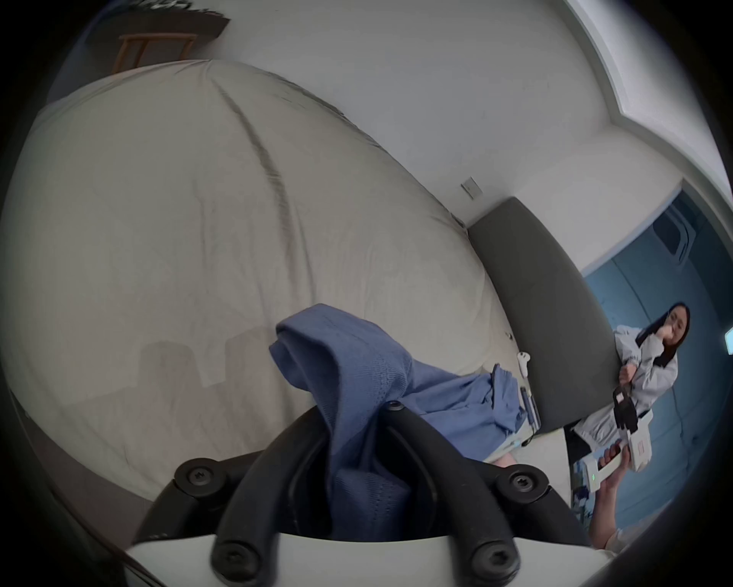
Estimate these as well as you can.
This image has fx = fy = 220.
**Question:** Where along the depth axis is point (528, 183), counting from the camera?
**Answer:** It's 122.5 centimeters away.

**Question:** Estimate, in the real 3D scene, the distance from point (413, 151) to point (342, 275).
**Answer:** Looks like 127.0 centimeters.

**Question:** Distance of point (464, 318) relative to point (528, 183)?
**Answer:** approx 150.8 centimeters

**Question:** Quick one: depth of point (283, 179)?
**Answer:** Looks like 31.3 centimeters.

